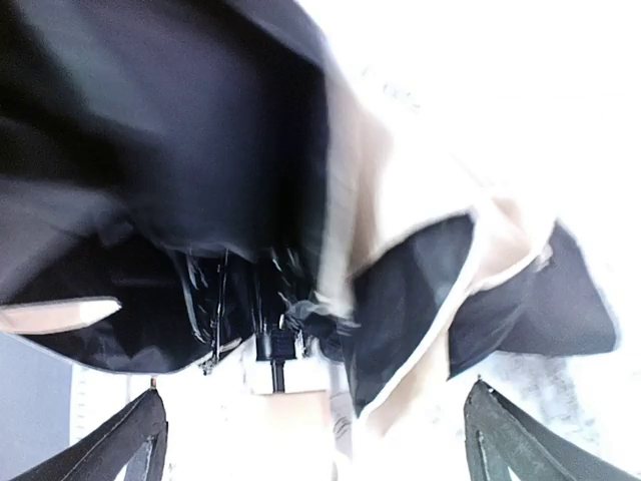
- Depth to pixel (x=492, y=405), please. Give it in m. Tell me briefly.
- It's 0.078 m away.
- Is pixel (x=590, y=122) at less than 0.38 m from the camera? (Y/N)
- Y
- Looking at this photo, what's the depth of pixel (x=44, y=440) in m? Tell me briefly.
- Somewhere near 0.233 m.
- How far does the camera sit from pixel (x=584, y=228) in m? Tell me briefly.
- Around 0.190 m.
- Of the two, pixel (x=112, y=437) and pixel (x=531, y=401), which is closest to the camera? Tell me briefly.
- Pixel (x=112, y=437) is nearer.
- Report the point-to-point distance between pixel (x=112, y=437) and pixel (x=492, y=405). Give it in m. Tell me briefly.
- The distance is about 0.098 m.
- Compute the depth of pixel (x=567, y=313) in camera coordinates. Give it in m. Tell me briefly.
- Approximately 0.170 m.
